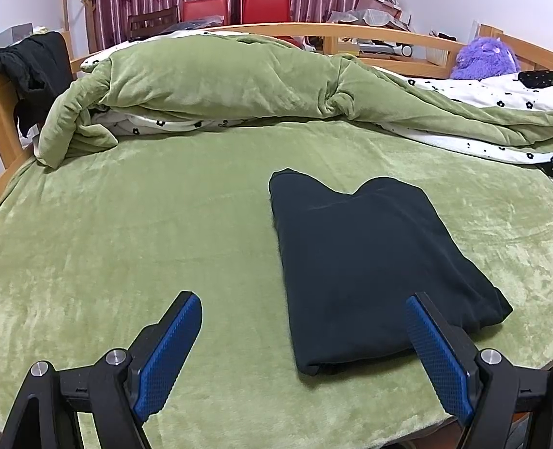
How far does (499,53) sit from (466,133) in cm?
73.5

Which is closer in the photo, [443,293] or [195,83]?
[443,293]

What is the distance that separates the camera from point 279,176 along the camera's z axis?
51.7cm

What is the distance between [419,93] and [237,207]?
2.132 feet

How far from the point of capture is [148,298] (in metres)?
0.389

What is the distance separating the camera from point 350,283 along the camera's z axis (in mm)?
319

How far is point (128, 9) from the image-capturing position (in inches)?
67.09

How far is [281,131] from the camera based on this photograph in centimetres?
75.8

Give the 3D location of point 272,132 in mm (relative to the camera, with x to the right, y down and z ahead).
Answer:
(-12, -240, 759)

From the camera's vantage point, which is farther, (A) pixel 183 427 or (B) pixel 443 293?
(B) pixel 443 293

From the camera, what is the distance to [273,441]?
252 mm

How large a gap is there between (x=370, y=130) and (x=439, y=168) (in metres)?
0.237

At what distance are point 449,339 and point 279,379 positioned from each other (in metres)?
0.266

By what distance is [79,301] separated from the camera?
376mm

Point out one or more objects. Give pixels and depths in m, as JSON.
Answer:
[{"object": "purple plush", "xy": [487, 59], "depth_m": 0.933}, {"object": "garment", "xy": [371, 267], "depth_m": 0.332}, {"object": "green quilt", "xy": [231, 83], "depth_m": 0.706}, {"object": "green sheet", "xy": [90, 248], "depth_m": 0.465}]

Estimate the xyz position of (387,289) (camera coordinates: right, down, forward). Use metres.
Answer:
(0.123, 0.074, 0.314)

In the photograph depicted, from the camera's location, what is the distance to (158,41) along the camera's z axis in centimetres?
69.7

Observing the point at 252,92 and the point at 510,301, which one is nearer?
the point at 510,301
